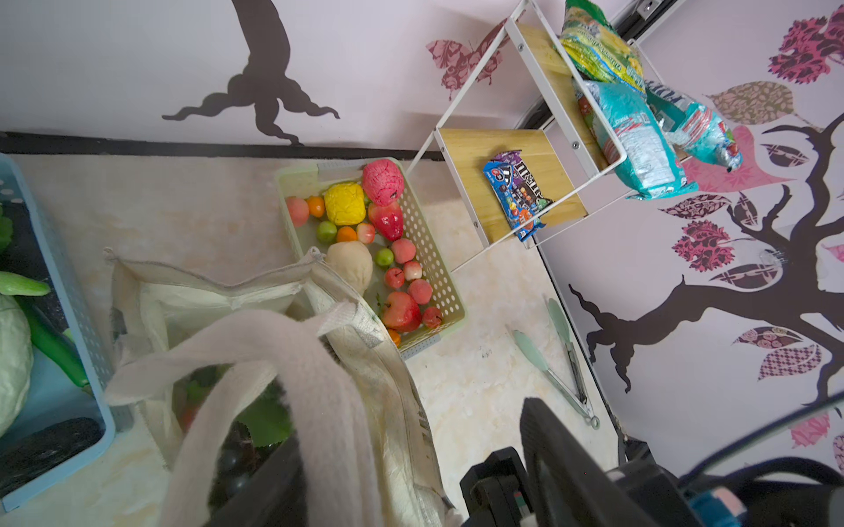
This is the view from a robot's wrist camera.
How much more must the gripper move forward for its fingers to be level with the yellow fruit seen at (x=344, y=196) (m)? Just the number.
0.395

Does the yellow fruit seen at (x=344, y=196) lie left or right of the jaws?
left

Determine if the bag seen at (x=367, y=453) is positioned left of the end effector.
yes

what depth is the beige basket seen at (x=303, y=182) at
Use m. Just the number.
0.445

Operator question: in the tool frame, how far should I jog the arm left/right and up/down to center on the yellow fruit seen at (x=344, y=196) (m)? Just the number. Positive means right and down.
[-0.123, 0.049]

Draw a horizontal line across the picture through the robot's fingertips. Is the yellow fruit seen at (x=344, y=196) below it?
no

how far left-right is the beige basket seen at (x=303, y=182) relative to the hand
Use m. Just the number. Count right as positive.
-0.179

